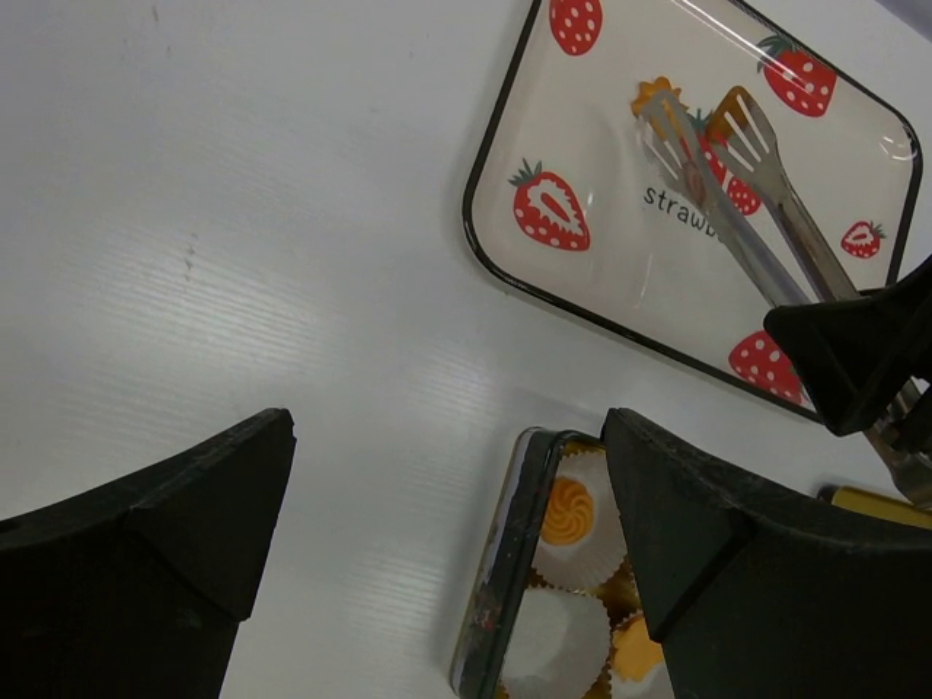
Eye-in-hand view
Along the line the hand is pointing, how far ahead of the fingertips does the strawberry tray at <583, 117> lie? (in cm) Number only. 28.0
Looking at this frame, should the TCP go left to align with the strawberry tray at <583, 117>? No.
